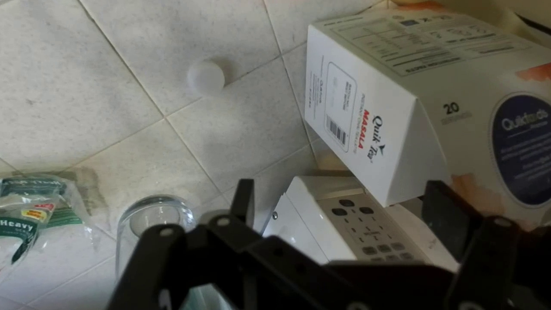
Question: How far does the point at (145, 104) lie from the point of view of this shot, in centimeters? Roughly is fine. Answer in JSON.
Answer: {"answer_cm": 25}

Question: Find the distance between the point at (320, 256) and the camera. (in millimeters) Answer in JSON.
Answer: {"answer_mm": 284}

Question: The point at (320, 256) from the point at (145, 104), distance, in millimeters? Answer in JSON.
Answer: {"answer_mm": 197}

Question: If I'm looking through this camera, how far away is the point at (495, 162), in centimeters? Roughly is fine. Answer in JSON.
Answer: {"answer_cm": 17}

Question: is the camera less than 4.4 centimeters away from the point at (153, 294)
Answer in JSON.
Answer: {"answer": false}

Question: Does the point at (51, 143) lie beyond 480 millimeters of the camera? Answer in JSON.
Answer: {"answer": false}

